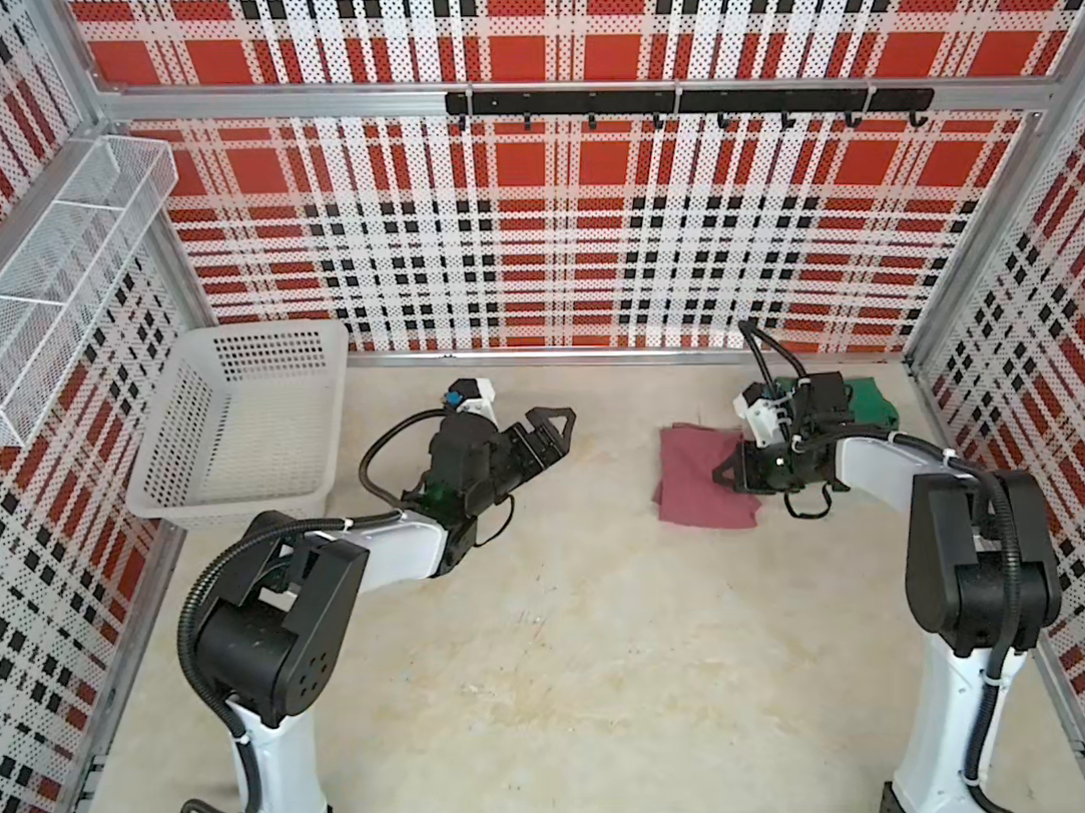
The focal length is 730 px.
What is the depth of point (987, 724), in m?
0.60
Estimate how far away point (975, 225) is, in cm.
107.0
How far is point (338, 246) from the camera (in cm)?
111.5
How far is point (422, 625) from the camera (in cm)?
94.0
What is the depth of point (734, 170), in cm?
102.0
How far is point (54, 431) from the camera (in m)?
0.86
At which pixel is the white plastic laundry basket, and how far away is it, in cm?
(245, 419), 115.9 cm
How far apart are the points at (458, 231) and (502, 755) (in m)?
0.72
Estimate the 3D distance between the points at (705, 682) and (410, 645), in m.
0.37
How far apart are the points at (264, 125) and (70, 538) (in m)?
0.57
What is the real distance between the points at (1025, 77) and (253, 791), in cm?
114.2
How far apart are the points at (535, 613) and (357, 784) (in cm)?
28.5
